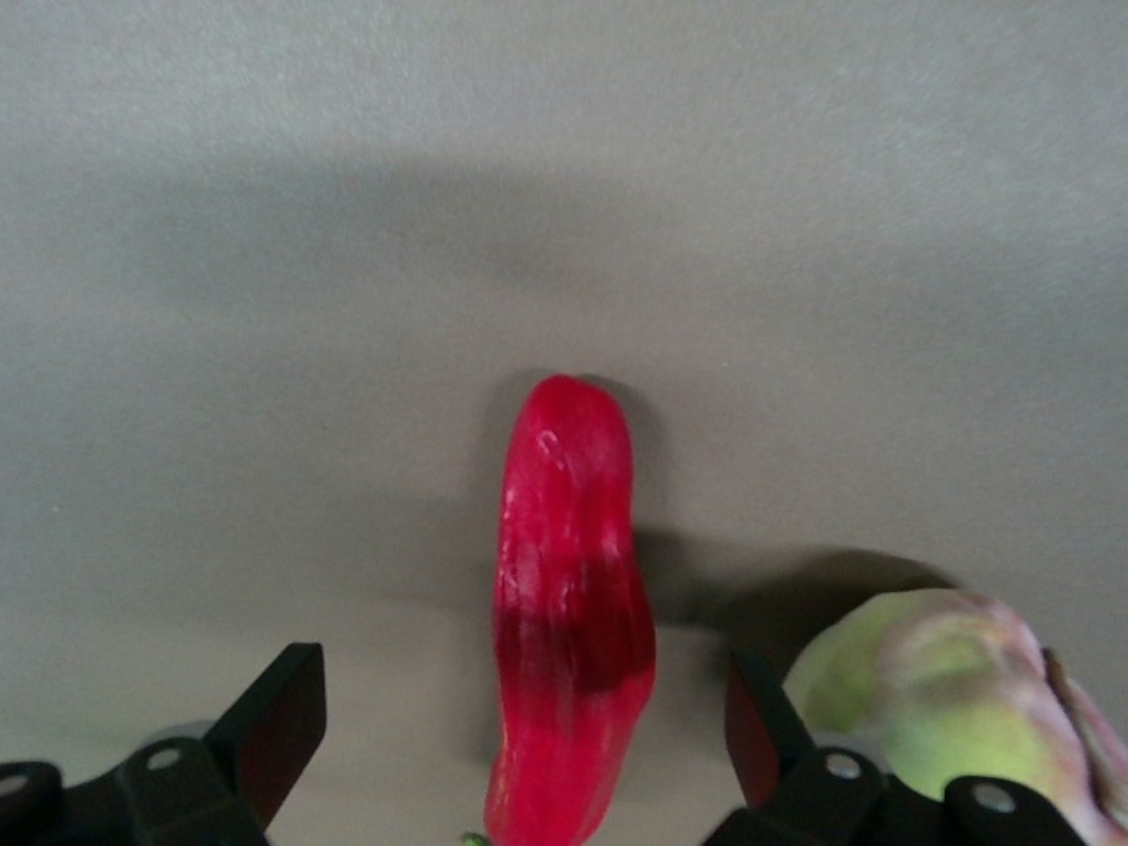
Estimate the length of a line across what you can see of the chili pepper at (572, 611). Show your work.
Actual size ≈ 3.9 cm
Endpoints: (492, 609), (650, 614)
Apparent size = √((650 - 492)² + (614 - 609)²) = 158 px
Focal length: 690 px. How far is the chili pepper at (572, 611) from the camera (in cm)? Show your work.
Distance from the camera = focal length · actual size / apparent size = 690 · 3.9 / 158 = 17.0 cm
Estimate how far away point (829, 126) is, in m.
0.140
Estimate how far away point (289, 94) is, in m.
0.153
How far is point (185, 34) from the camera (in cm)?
15.2
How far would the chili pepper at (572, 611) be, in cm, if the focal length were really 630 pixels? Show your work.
Distance from the camera = focal length · actual size / apparent size = 630 · 3.9 / 158 = 15.6 cm
